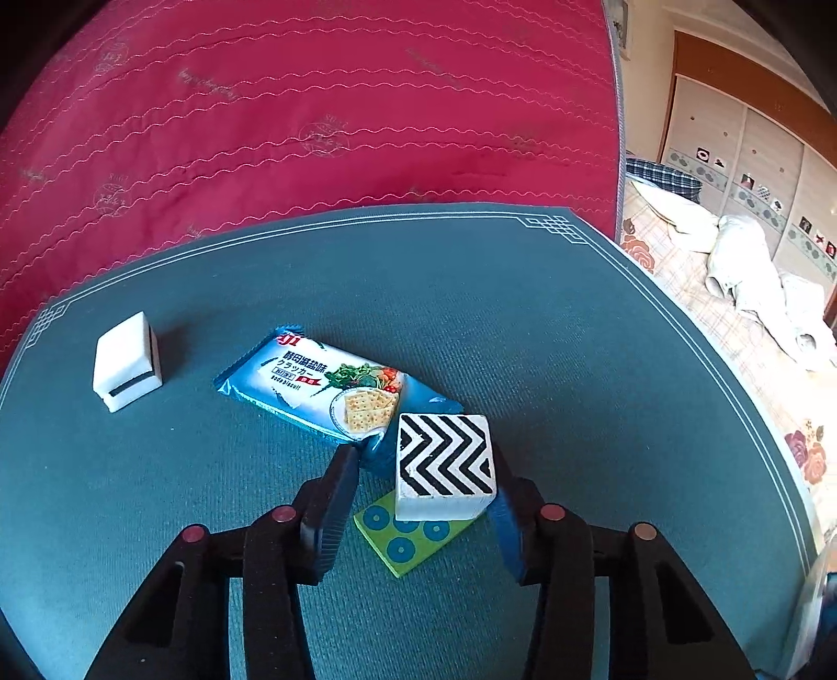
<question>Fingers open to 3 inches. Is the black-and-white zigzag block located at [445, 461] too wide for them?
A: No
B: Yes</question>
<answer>A</answer>
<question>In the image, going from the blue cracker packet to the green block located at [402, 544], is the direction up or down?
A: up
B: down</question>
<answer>B</answer>
